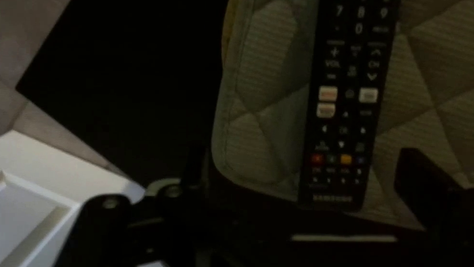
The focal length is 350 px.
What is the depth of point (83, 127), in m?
0.27
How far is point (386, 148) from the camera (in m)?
0.24
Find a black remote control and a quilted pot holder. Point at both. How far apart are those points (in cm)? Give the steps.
Black remote control: pixel (352, 77), depth ≈ 20.1 cm
Quilted pot holder: pixel (453, 43), depth ≈ 21.2 cm
Offset in the image plane ≈ 6.8 cm
Depth offset = 21.2 - 20.1 = 1.1 cm
Total distance = sqrt(offset in the image plane^2 + depth offset^2) = sqrt(6.8^2 + 1.1^2) = 6.9 cm
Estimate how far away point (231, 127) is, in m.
0.24
